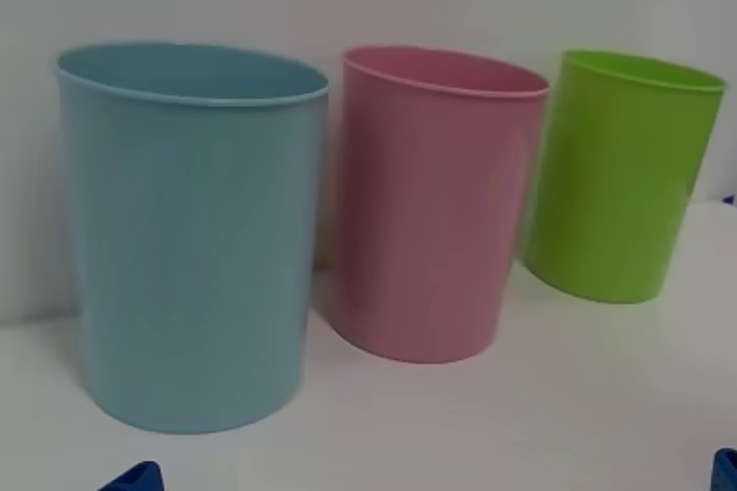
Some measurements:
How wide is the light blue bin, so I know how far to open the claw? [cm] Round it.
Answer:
14
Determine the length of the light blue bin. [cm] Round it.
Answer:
26
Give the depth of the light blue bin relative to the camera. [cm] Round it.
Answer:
40
